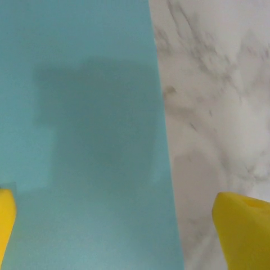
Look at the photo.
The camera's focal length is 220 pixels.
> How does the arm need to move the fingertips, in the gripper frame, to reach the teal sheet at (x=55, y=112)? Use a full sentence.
Along the gripper's own axes, the teal sheet at (x=55, y=112) is offset from the fingertips by 2.7 cm to the left, 3.0 cm up and 2.6 cm forward.
